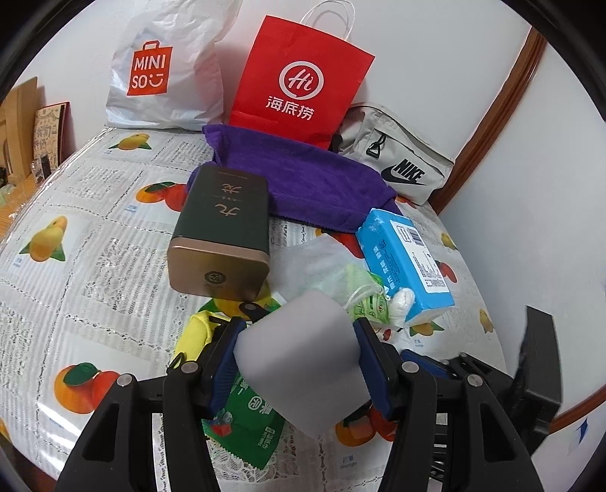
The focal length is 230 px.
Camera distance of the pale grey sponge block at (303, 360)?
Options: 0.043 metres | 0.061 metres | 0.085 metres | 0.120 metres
0.085 metres
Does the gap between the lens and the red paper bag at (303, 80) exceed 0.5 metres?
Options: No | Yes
No
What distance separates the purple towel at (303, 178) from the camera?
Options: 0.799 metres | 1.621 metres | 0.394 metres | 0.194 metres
0.394 metres
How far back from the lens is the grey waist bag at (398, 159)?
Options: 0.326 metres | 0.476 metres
0.476 metres
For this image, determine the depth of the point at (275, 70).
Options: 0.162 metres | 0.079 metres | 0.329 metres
0.329 metres
